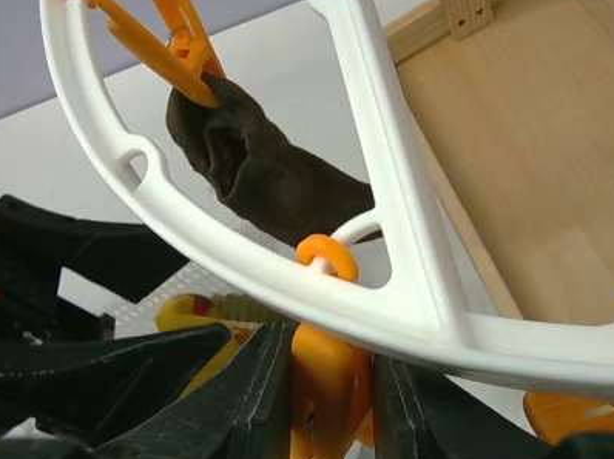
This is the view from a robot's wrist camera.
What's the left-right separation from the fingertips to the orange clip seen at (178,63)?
4.9cm to the left.
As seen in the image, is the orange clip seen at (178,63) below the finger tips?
No.
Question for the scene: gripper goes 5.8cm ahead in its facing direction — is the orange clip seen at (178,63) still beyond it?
Yes.
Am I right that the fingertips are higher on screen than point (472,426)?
Yes.
